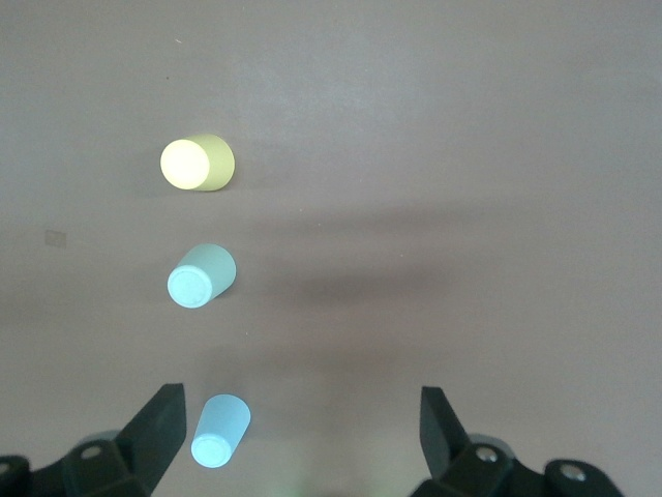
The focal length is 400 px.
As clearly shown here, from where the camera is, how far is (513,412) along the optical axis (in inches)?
24.61

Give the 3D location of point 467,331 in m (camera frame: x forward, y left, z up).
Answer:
(0.593, -0.198, -0.121)

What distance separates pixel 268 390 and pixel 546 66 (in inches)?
23.53

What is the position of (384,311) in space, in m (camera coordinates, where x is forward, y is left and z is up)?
(0.587, -0.074, -0.089)

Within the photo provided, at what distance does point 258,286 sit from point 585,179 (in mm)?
477

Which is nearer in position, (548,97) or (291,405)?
(548,97)

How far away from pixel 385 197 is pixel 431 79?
0.161 metres

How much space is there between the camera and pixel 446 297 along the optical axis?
22.86 inches

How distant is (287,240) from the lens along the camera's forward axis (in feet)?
1.852

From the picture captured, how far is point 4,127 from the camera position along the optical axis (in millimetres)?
533

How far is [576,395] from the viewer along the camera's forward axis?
616mm

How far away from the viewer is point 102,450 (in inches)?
4.24

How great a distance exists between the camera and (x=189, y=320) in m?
0.596

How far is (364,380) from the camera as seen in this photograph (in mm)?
615

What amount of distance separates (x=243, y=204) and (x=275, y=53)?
199mm

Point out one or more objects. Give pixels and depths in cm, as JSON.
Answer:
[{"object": "cups", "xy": [221, 430], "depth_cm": 54.8}]

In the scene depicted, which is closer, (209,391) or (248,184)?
(248,184)

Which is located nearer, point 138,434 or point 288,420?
point 138,434
